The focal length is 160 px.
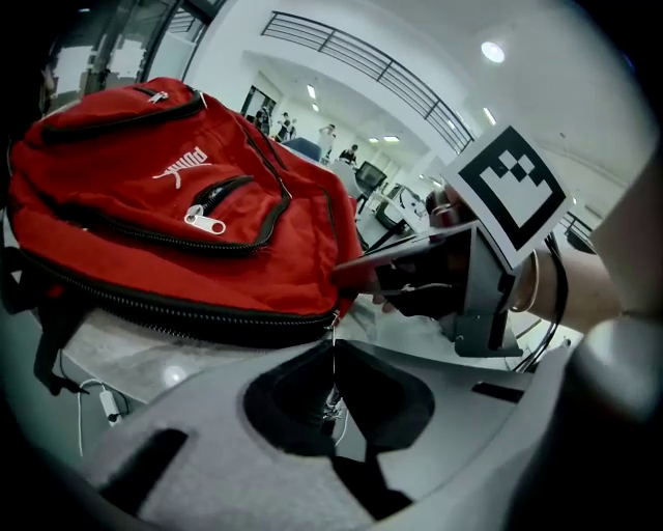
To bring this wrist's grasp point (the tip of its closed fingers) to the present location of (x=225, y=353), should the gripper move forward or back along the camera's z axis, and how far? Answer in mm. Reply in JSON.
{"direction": "back", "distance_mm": 31}

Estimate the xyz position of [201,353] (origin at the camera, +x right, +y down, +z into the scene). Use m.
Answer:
(-0.077, 0.053, 0.070)

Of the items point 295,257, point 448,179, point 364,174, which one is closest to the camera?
point 448,179

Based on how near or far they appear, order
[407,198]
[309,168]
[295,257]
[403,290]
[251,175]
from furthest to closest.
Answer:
1. [407,198]
2. [309,168]
3. [251,175]
4. [295,257]
5. [403,290]

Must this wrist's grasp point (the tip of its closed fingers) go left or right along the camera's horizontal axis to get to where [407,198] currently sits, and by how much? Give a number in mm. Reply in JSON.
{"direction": "right", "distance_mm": 1650}

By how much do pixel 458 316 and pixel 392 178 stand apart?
4868 mm

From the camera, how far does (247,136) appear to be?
18.1 centimetres

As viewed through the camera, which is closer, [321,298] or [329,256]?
[321,298]

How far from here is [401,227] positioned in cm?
123.5

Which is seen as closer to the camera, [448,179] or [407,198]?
[448,179]

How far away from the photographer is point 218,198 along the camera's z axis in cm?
12.3

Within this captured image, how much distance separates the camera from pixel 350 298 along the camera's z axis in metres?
0.148

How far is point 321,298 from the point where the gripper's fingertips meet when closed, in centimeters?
3.4

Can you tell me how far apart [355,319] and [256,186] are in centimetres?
21.4

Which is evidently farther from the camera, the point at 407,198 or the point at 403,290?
the point at 407,198

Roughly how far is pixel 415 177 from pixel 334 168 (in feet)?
10.964

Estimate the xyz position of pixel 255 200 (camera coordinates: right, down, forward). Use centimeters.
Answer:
(-8.7, -7.3, 16.3)

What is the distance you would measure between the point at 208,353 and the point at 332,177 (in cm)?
29.6

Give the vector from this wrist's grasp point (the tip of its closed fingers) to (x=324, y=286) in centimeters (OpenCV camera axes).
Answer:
(-1.4, -3.2, 3.5)

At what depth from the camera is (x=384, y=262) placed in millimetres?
110

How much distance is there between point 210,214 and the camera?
0.373 feet

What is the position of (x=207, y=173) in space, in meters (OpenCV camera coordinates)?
(-0.131, -0.096, 0.127)

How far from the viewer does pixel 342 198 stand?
0.783 feet

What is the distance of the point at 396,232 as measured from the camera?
51.50 inches

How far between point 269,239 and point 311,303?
0.073m

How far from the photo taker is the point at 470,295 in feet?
0.213
